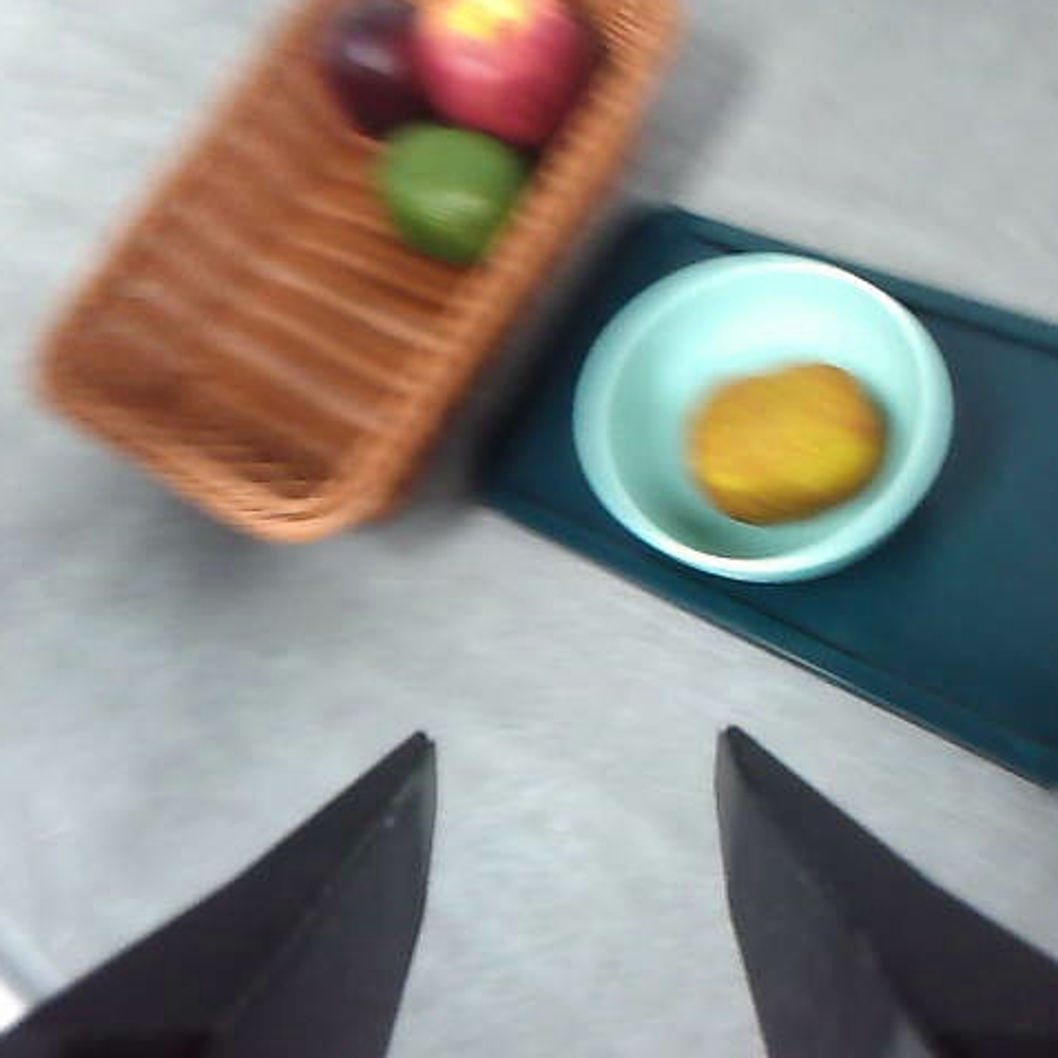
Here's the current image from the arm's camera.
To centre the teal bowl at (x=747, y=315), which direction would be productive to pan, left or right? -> right
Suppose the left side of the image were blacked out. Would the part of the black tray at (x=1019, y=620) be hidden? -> no
